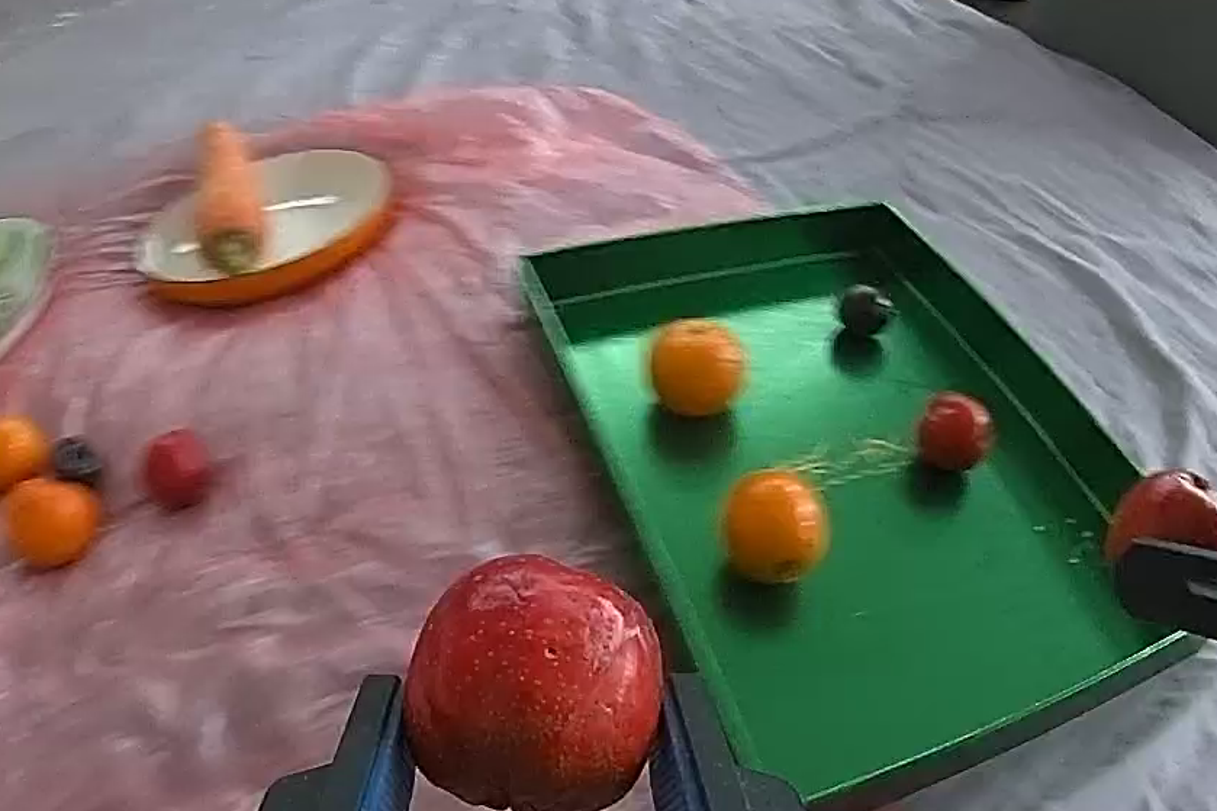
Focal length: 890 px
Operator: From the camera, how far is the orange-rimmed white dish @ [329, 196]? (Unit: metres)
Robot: 0.558
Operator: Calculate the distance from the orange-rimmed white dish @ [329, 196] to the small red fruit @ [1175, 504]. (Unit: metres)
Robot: 0.517
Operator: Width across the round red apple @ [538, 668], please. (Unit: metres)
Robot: 0.031
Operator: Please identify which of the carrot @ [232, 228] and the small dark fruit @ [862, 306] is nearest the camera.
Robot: small dark fruit
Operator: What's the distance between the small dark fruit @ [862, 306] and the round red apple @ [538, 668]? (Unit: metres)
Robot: 0.369
